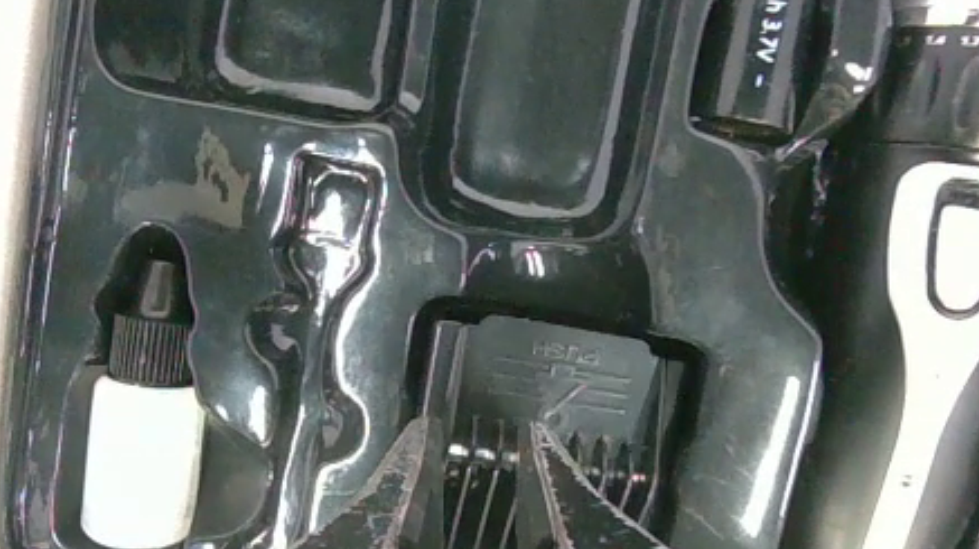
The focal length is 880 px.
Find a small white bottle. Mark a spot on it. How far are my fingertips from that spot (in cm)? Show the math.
Where the fingertips would meet: pixel (482, 443), depth ≈ 14.9 cm
Small white bottle: pixel (146, 417), depth ≈ 15.9 cm
Ahead = object depth − fingertip depth = 15.9 − 14.9 = 1.0 cm
Right of the fingertips ≈ -6.1 cm
Down from the fingertips ≈ -0.3 cm
Distance = √(ahead² + right² + down²) = √(1.0² + (-6.1)² + (-0.3)²) = 6.2 cm
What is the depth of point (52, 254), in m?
0.156
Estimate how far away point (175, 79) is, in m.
0.169
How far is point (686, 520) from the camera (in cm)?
15.8
